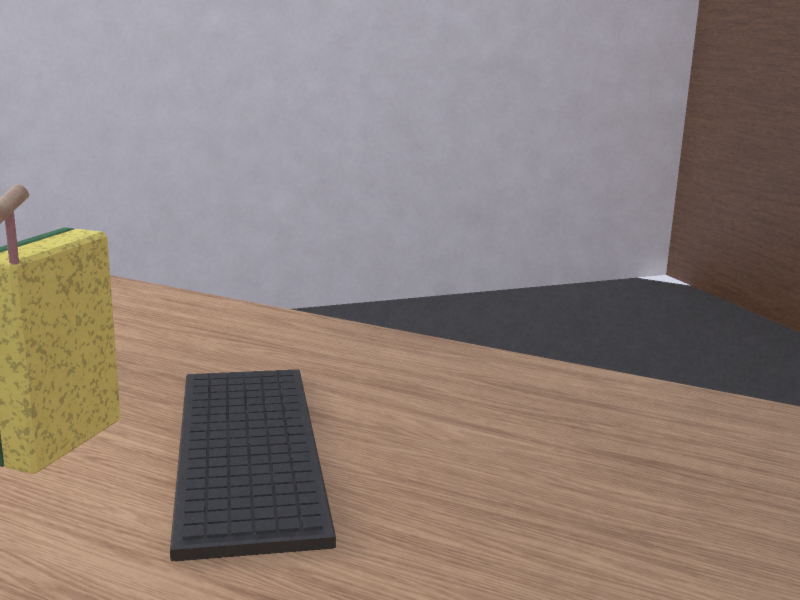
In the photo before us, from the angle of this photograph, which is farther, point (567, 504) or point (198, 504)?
point (567, 504)

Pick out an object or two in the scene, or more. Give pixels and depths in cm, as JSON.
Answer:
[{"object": "keyboard", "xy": [248, 469], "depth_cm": 82.7}]

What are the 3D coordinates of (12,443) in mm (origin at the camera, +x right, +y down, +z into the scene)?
(-170, 63, 396)

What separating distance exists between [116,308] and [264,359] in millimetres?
300

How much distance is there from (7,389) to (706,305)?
428.2 cm

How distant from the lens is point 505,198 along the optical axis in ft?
14.29

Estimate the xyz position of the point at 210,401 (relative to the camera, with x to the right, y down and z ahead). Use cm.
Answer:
(-20.2, 10.8, 96.7)

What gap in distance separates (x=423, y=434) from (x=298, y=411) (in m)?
0.13

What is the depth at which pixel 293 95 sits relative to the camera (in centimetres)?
383.9

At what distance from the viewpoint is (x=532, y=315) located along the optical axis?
412.6 cm

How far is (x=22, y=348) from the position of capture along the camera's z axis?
0.38 metres

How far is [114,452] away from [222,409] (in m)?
0.12

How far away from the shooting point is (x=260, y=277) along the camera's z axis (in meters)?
4.02

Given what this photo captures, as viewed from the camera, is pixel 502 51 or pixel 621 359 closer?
pixel 621 359

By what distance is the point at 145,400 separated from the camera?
99.9 cm

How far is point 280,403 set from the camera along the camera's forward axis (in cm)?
96.2

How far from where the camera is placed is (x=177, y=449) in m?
0.89

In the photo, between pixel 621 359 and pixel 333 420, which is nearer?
pixel 333 420
